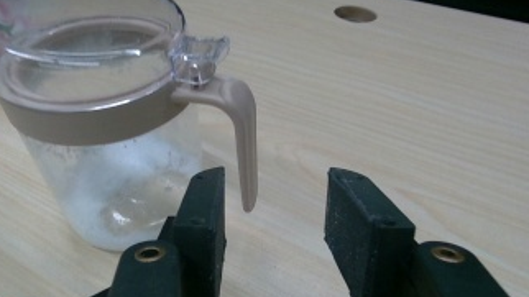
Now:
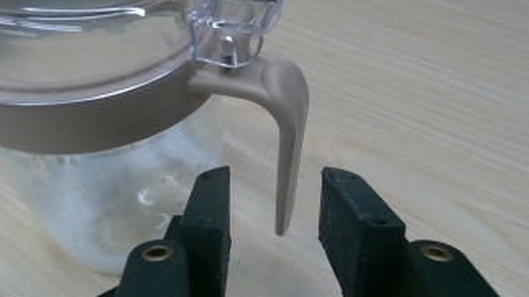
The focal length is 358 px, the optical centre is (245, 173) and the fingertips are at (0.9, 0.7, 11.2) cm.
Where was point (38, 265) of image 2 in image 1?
[60, 249]
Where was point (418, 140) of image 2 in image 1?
[364, 142]
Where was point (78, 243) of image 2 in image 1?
[92, 225]
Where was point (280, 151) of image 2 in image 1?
[236, 145]
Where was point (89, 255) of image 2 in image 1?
[100, 236]
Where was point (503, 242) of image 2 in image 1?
[432, 216]
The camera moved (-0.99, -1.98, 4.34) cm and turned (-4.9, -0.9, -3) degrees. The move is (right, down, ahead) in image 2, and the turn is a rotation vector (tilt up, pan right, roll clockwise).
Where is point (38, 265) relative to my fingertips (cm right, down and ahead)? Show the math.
Match in image 1: (60, 249)
Lens distortion: small
With the camera's turn undone = (60, 249) rotated by (4.9, 0.9, 3) degrees = (67, 208)
Disparity in y = 208 - 265 = -57 px
Pixels from centre = 208 - 173 = 35 px
Depth = (focal length * move down - pixels from centre * move ahead) / disparity = (358 * (-1.98) - 35 * 4.34) / (-57) = (-708.84 - 151.9) / (-57) = -860.74 / (-57) = 15.1 cm
Right of the camera = (x - centre x) * depth / focal length = (38 - 245) * 15.1 / 358 = -8.7 cm
Down from the camera = (y - centre y) * depth / focal length = (265 - 173) * 15.1 / 358 = 3.9 cm
From the fingertips = (right, down, depth) - fingertips = (-8.7, 3.9, 15.1) - (0.9, 0.7, 11.2) = (-9.6, 3.2, 3.9) cm
Between the fingers? no
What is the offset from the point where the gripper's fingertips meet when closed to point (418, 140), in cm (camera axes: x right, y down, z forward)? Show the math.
Match in image 1: (364, 142)
Lens distortion: small
With the camera's turn undone = (364, 142) rotated by (4.9, 0.9, 3) degrees = (374, 117)
Disparity in x = 374 - 418 = -44 px
Pixels from centre = 374 - 245 = 129 px
Depth = (focal length * move right - pixels from centre * move ahead) / disparity = (358 * (-0.99) - 129 * 4.34) / (-44) = (-354.42 - 559.86) / (-44) = -914.28 / (-44) = 20.8 cm
Right of the camera = (x - centre x) * depth / focal length = (418 - 245) * 20.8 / 358 = 10.1 cm
Down from the camera = (y - centre y) * depth / focal length = (140 - 173) * 20.8 / 358 = -1.9 cm
From the fingertips = (right, down, depth) - fingertips = (10.1, -1.9, 20.8) - (0.9, 0.7, 11.2) = (9.2, -2.6, 9.6) cm
Between the fingers? no
